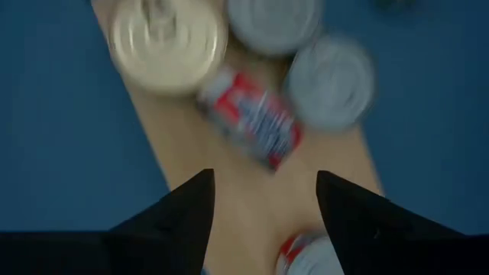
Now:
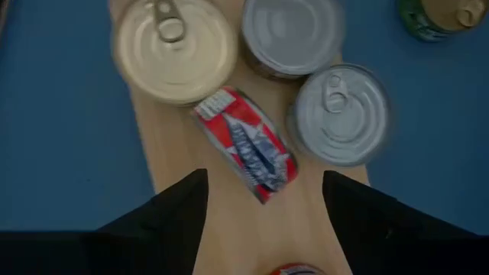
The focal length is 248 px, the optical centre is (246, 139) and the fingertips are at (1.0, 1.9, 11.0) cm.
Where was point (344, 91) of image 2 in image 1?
[330, 61]
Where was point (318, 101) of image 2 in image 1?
[309, 73]
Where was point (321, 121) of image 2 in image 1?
[314, 91]
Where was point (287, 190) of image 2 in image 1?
[293, 158]
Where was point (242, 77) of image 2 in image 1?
[233, 60]
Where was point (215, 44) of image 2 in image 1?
[206, 30]
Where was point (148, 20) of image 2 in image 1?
[138, 17]
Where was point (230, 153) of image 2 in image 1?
[237, 131]
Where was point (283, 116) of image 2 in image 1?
[277, 92]
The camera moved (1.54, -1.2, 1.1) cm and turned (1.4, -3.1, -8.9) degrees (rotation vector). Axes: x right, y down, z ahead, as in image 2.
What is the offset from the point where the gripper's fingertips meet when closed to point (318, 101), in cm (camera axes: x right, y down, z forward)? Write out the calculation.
Same point in image 1: (309, 73)
Lens distortion: small
Without the rotation = (309, 73) rotated by (-1.4, 3.1, 8.9) degrees = (332, 90)
Parallax in x = 332 - 318 = 14 px
Pixels from centre = 332 - 246 = 86 px
Depth = (focal length × move right - pixels from centre × move ahead) / parallax = (248 × 1.54 - 86 × 1.1) / 14 = (381.92 - 94.6) / 14 = 287.32 / 14 = 20.5 cm
Right of the camera = (x - centre x) × depth / focal length = (318 - 246) × 20.5 / 248 = 6.0 cm
Down from the camera = (y - centre y) × depth / focal length = (101 - 139) × 20.5 / 248 = -3.1 cm
From the fingertips = (right, down, depth) - fingertips = (6.0, -3.1, 20.5) - (1.0, 1.9, 11.0) = (5.0, -5.0, 9.5) cm
Would closing now pinch that exact spot? no
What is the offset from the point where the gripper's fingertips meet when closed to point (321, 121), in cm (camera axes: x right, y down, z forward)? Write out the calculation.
Same point in image 1: (314, 91)
Lens distortion: small
Without the rotation = (314, 91) rotated by (-1.4, 3.1, 8.9) degrees = (335, 109)
Parallax in x = 335 - 321 = 14 px
Pixels from centre = 335 - 246 = 89 px
Depth = (focal length × move right - pixels from centre × move ahead) / parallax = (248 × 1.54 - 89 × 1.1) / 14 = (381.92 - 97.9) / 14 = 284.02 / 14 = 20.3 cm
Right of the camera = (x - centre x) × depth / focal length = (321 - 246) × 20.3 / 248 = 6.1 cm
Down from the camera = (y - centre y) × depth / focal length = (121 - 139) × 20.3 / 248 = -1.5 cm
From the fingertips = (right, down, depth) - fingertips = (6.1, -1.5, 20.3) - (1.0, 1.9, 11.0) = (5.1, -3.4, 9.3) cm
Would closing now pinch that exact spot? no
